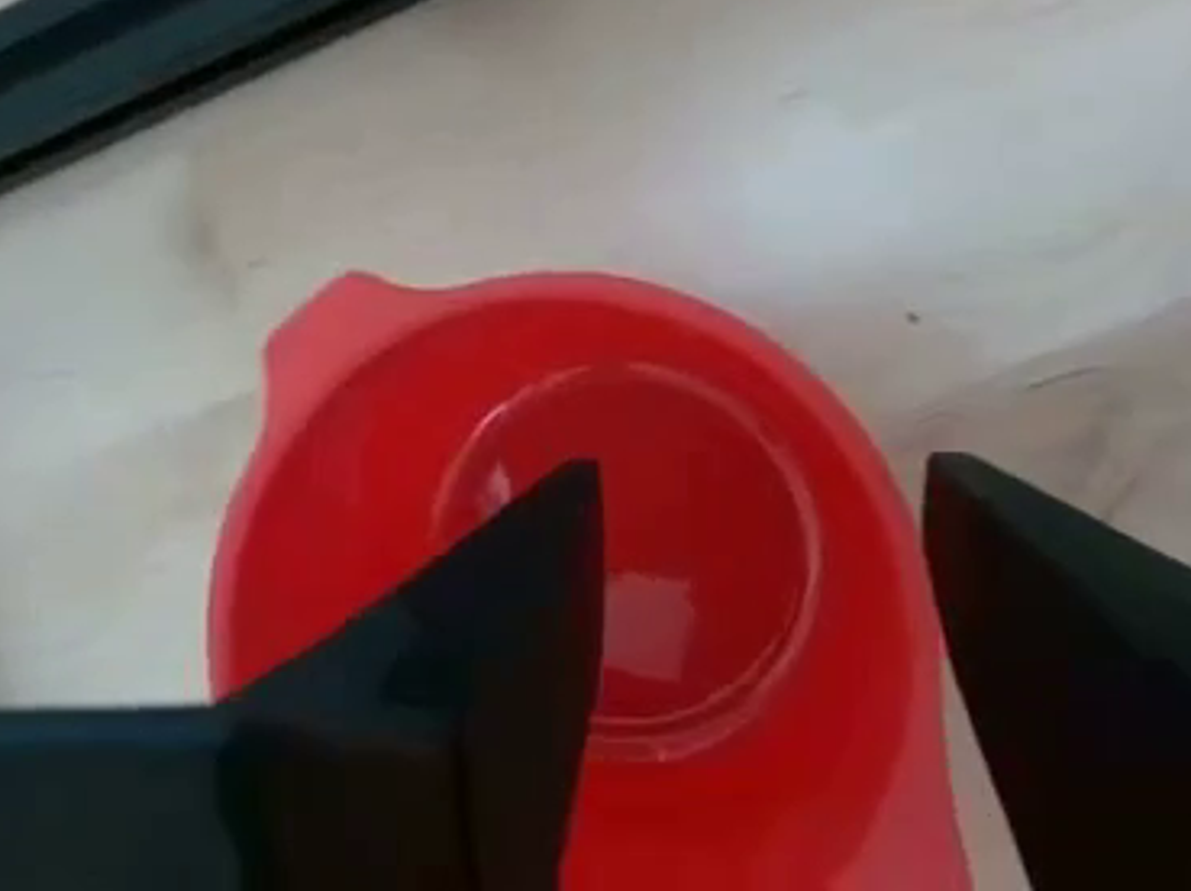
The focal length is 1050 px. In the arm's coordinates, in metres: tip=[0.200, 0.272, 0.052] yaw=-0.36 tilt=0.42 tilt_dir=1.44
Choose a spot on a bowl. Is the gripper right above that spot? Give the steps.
Bowl: at (640, 550)
Spot straight below the gripper: (766, 465)
Error right in the picture: about -0.020 m
Error up in the picture: about -0.013 m
Picture right, in the arm's axes = (cos(yaw), sin(yaw)) = (cos(-0.36), sin(-0.36)) = (0.936, -0.352)
Picture up, in the arm's axes = (-sin(yaw), cos(yaw)) = (0.352, 0.936)
Move = error right * picture right + error up * picture up = -0.020 * (0.936, -0.352) + (-0.013) * (0.352, 0.936) = (-0.023, -0.005) m
Goal = tip + move = (0.200, 0.272) + (-0.023, -0.005) = (0.177, 0.267) m
Distance to move = sqrt((-0.023)^2 + (-0.005)^2) = 0.024 m
Lined up (within 0.02 m)? 0.024 >= 0.02, so no
